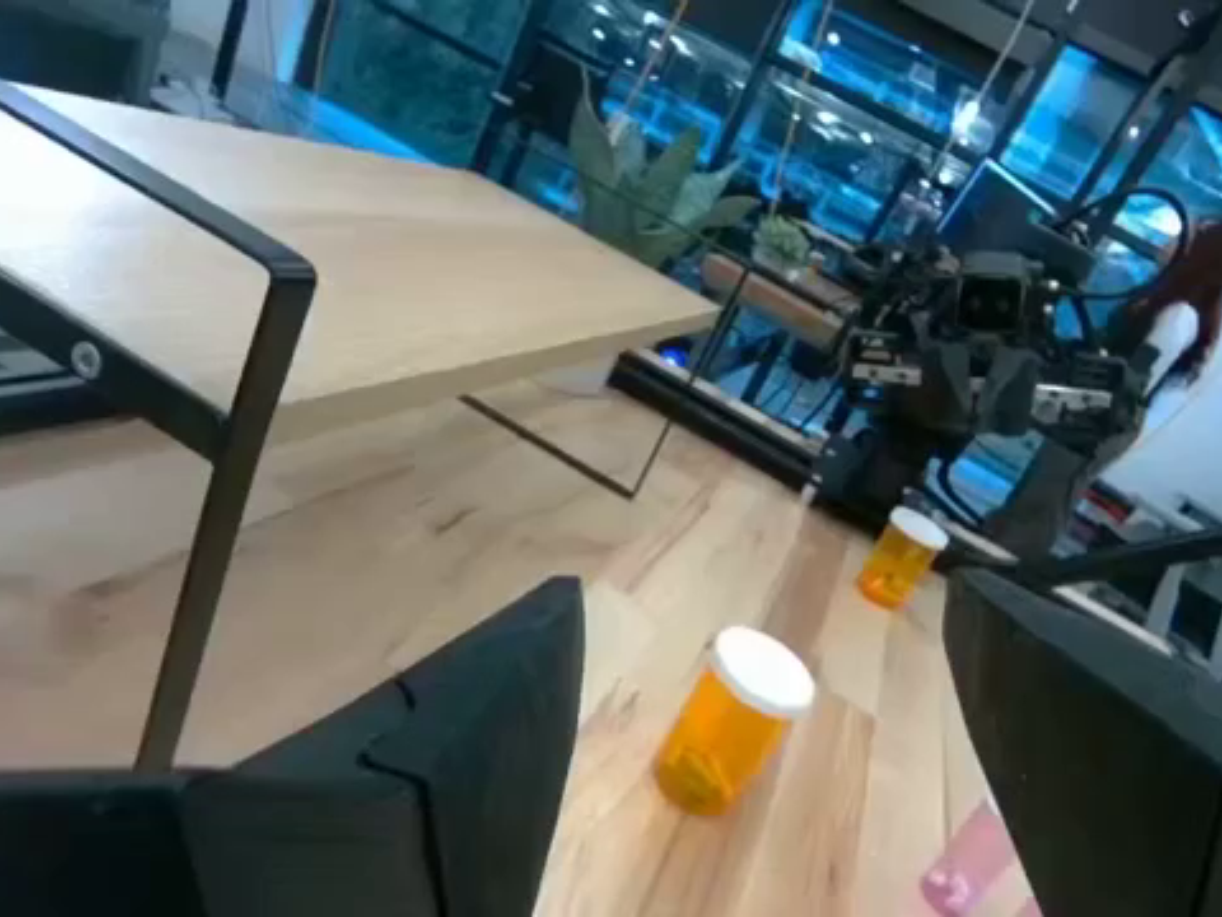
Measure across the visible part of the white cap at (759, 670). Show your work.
Real size ≈ 4.5 cm
Edge pixels: (714, 640), (809, 704)
Size in pixels = √((809 − 714)² + (704 − 640)²) = 115 px
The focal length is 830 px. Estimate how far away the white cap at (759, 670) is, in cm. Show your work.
Depth = focal length × real size ÷ size in pixels = 830 × 4.5 ÷ 115 = 32.5 cm
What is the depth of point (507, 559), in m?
0.440
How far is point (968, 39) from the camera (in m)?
3.667
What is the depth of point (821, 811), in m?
0.376
